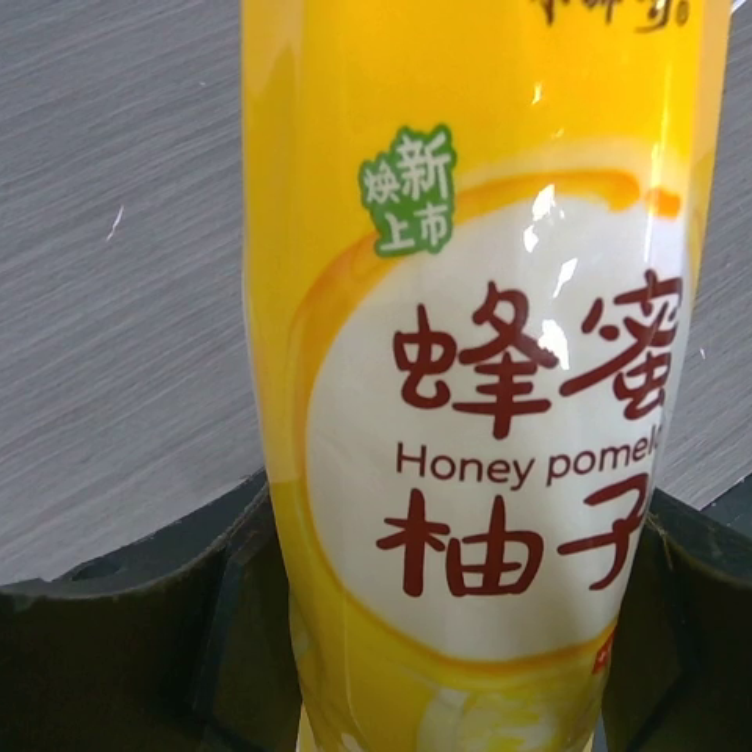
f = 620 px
[request] Would a 0.92 in slot accommodate the green badge @ (406, 187) widthwise? True or false?
[reply] true
